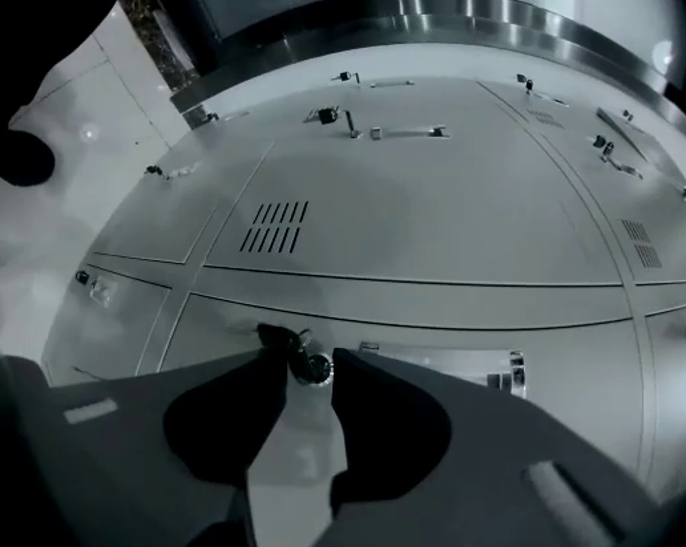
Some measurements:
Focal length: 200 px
Operator: how far away is the surface at (x=242, y=295) from the camera in this shot
Robot: 6.4 in
Operator: Is the surface at (x=485, y=132) further back in the scene than the surface at (x=323, y=313)?
Robot: Yes
Operator: What distance is there between the surface at (x=242, y=295) and the surface at (x=323, y=313)?
Robot: 3.0 in
Operator: In three-dimensional space, how far apart are the surface at (x=293, y=104) and the surface at (x=271, y=169)?
Robot: 12.1 in
Operator: Determine the distance from the surface at (x=457, y=126) to the surface at (x=485, y=132).
Robot: 1.7 in
Operator: When you look at this picture and think about how far things are from the camera, which would you say is nearer, the surface at (x=341, y=267) or the surface at (x=457, y=126)?
Robot: The surface at (x=341, y=267)
Operator: What's the distance from my viewpoint to the surface at (x=271, y=169)?
Robot: 9.9 in
